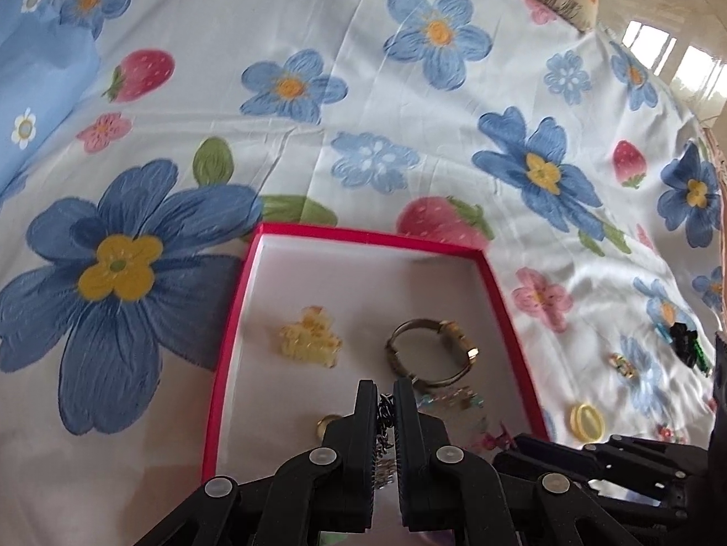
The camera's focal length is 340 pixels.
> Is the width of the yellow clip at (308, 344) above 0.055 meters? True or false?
false
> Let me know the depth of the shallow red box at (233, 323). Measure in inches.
about 8.4 inches
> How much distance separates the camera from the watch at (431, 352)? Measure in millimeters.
about 263 millimeters
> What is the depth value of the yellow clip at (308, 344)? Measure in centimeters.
about 22.1 centimeters
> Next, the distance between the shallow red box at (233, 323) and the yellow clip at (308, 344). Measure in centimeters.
about 5.4 centimeters
